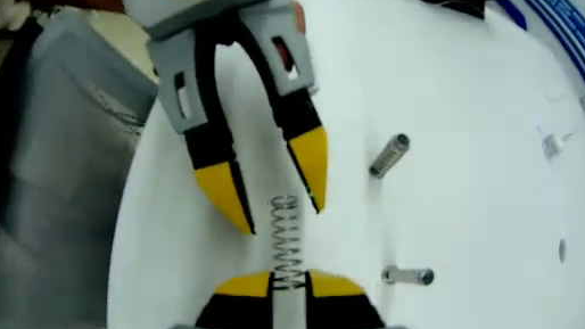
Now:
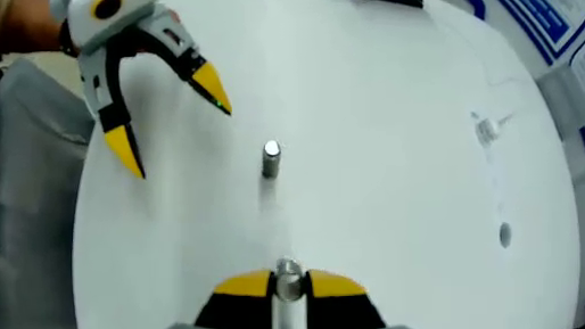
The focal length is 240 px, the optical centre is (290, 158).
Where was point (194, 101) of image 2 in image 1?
hidden
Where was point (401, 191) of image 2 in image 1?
[491, 200]
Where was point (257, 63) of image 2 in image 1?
[349, 54]
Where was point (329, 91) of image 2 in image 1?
[423, 92]
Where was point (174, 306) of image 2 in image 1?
hidden
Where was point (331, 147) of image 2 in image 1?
[432, 149]
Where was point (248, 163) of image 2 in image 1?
[352, 159]
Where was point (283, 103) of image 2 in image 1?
[382, 98]
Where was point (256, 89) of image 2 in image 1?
[352, 81]
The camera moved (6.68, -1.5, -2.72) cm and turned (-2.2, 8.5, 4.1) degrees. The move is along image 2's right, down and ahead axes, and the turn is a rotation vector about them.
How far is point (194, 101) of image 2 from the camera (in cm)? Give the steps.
In image 1: hidden, so can't triangulate
Depth by eye ≈ 26.6 cm
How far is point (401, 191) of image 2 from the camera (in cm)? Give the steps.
In image 1: (491, 200)
Lens distortion: too large to triangulate
Depth by eye ≈ 25.4 cm
